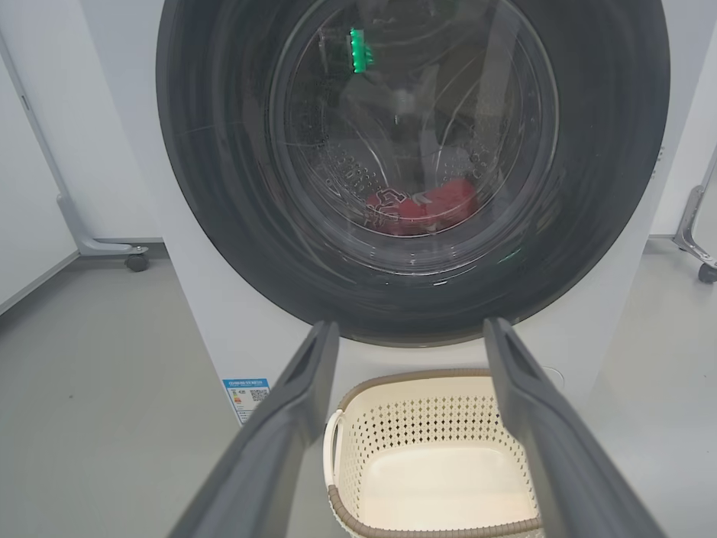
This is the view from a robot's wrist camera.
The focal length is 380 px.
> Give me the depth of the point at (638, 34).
around 27.5 centimeters
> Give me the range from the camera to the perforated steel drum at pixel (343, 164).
around 46.1 centimeters
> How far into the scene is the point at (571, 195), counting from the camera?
around 36.1 centimeters
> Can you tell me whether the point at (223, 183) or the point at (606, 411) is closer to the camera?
the point at (223, 183)
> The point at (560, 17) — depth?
around 29.2 centimeters
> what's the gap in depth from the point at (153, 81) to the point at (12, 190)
around 58.4 centimeters
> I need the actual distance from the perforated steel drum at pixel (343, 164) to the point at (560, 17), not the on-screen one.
around 26.8 centimeters
